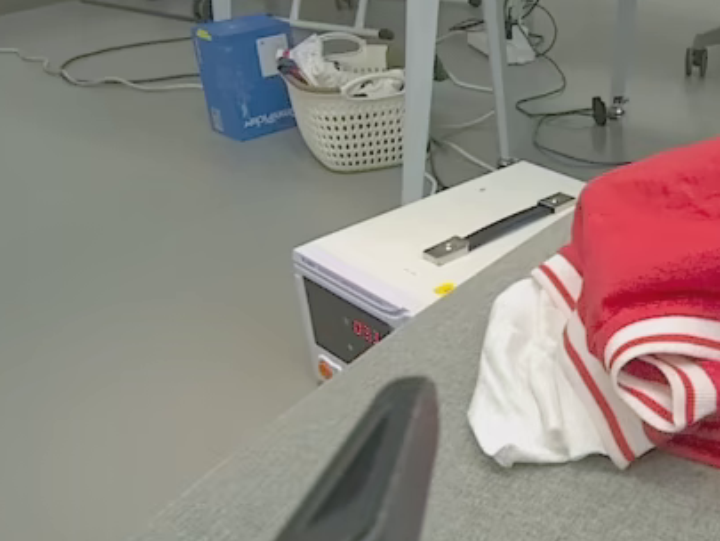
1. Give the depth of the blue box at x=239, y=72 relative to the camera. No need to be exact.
Around 1.71 meters.
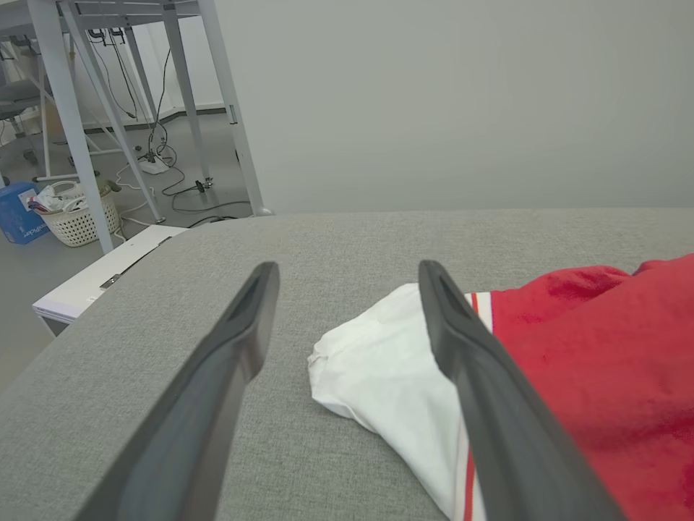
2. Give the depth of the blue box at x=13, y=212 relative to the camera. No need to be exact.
Around 1.22 meters.
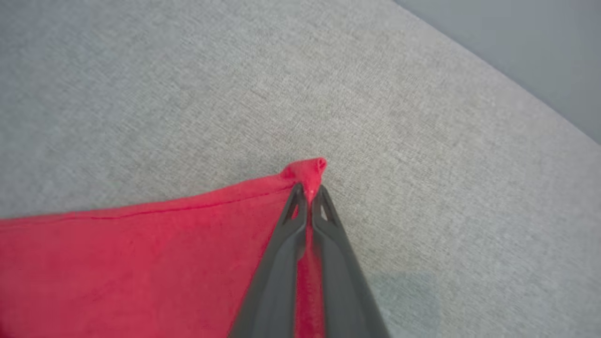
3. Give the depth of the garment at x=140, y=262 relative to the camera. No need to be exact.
Around 0.11 meters.
